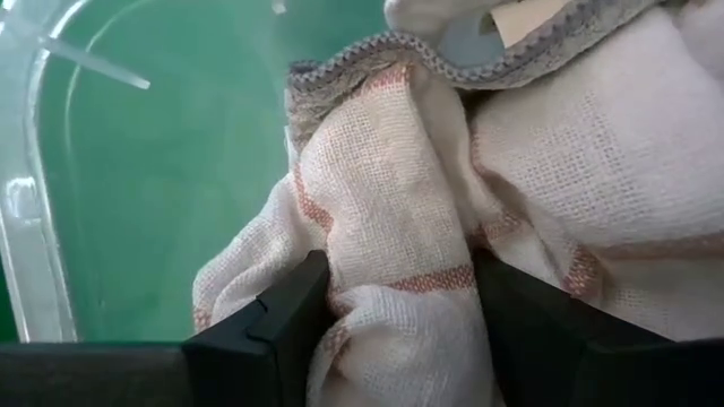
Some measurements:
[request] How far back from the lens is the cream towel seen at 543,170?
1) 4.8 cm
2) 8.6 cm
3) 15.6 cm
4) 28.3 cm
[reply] 2
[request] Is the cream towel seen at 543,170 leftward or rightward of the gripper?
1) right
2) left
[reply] 1
